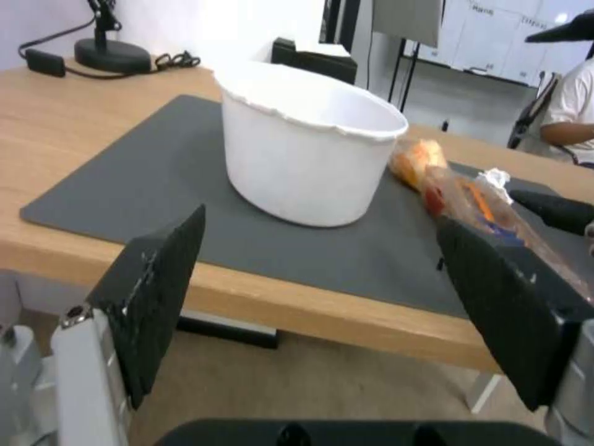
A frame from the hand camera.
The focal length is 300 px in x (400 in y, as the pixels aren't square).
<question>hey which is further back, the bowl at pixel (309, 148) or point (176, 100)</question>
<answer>Point (176, 100).</answer>
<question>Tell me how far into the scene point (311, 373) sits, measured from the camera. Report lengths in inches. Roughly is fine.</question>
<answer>Its depth is about 47 inches.</answer>
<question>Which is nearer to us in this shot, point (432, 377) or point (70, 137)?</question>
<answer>Point (70, 137) is closer to the camera.</answer>
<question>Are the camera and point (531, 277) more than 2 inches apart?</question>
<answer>yes</answer>
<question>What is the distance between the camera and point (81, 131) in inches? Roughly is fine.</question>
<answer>16 inches.</answer>
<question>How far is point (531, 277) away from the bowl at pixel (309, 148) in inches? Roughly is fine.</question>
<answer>The distance is about 9 inches.</answer>
